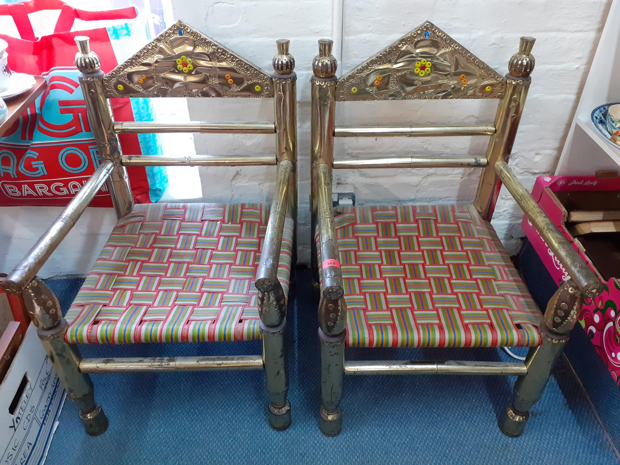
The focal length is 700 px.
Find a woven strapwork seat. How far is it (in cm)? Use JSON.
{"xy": [430, 279], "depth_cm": 163.0}
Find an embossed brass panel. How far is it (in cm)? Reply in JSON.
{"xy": [421, 72], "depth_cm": 162.8}
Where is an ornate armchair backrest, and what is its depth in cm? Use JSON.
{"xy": [424, 80], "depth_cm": 164.0}
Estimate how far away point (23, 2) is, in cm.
169.3
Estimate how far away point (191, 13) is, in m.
1.662
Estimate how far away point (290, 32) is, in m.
1.693
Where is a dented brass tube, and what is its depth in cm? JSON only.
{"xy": [171, 364], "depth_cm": 157.2}
